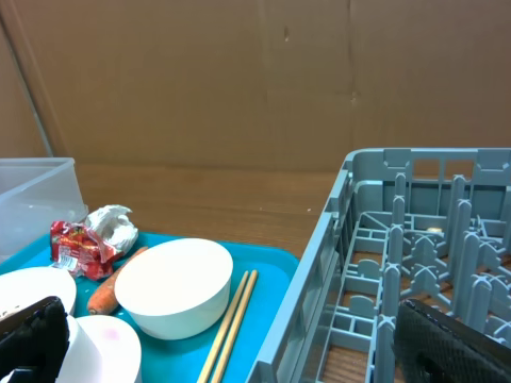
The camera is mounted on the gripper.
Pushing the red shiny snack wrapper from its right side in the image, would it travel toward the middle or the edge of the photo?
the edge
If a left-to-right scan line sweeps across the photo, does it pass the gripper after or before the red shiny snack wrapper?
after
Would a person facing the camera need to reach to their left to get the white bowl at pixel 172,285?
no
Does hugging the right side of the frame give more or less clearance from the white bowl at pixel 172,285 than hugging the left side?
more
